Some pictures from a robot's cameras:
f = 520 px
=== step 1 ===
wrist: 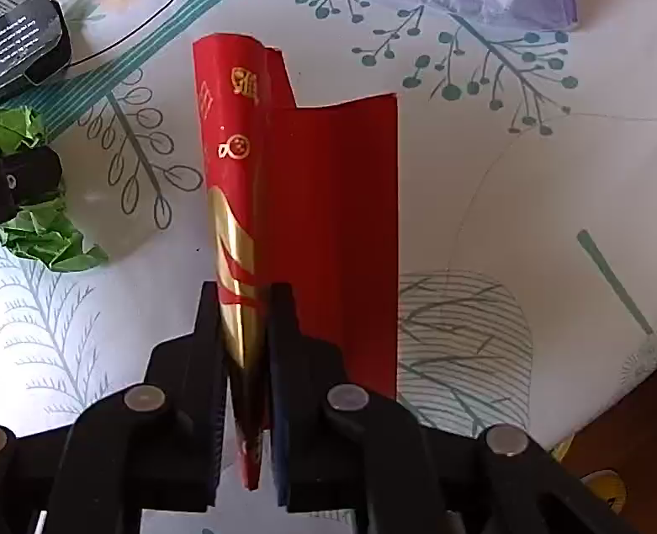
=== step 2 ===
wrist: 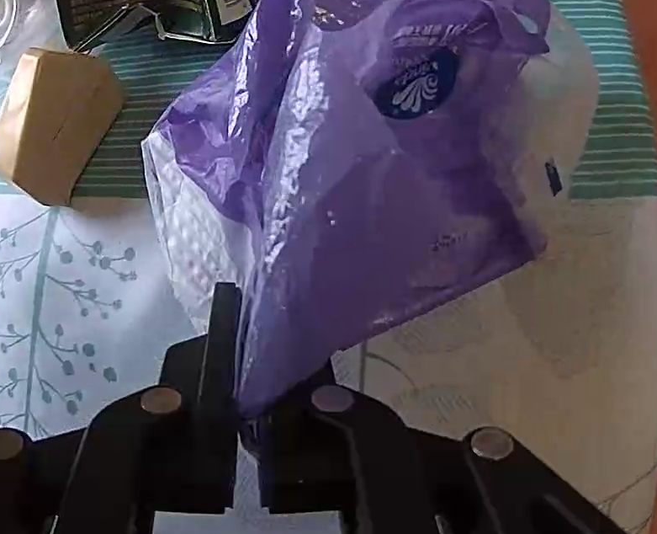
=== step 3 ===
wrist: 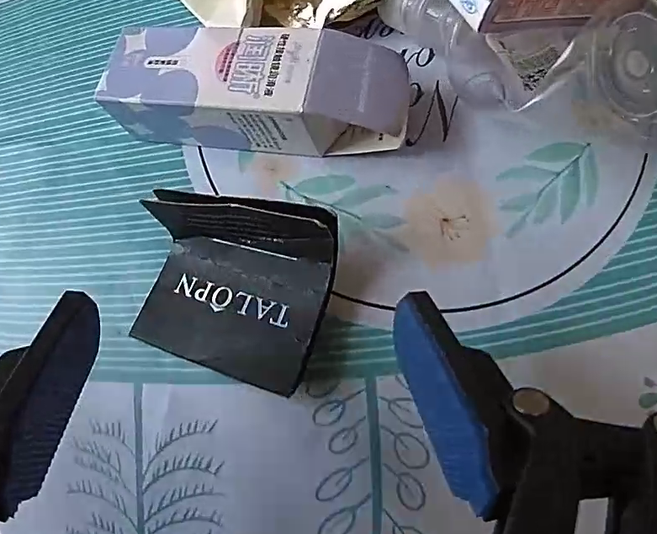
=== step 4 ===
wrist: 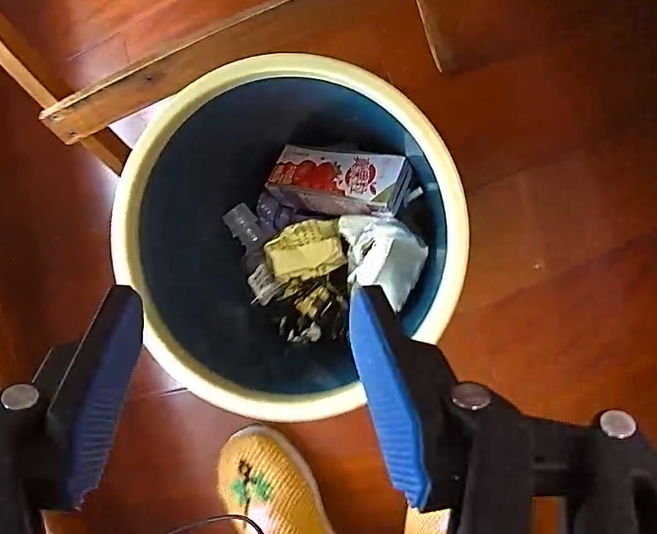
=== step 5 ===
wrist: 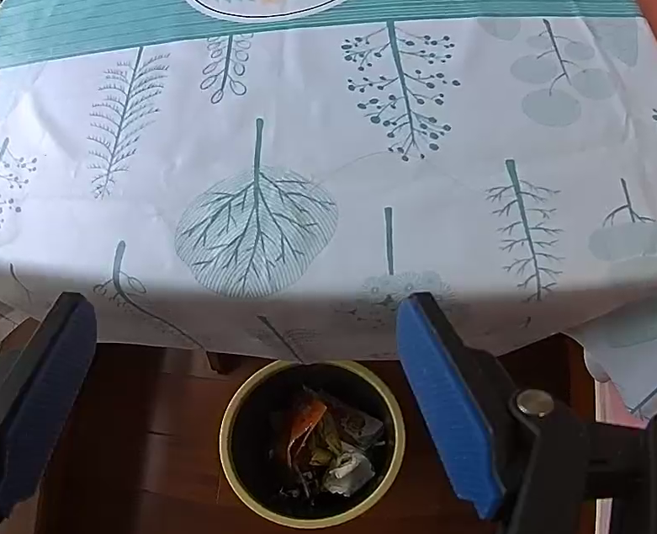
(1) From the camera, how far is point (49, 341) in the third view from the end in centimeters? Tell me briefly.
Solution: That's 8.8cm.
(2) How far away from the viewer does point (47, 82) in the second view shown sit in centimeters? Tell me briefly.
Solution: 15.4cm from the camera.
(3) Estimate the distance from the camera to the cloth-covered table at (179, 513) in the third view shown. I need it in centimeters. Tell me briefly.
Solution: Roughly 16.1cm.
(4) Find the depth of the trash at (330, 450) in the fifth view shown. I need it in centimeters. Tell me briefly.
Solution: Depth: 75.2cm.
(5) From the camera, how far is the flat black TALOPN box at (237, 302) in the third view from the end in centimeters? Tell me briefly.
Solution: 17.0cm, roughly.
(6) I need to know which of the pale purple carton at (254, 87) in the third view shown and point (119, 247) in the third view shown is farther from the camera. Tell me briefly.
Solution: It's point (119, 247) in the third view shown.
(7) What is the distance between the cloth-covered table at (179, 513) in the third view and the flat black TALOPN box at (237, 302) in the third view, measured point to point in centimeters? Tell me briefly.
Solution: Around 7.9cm.
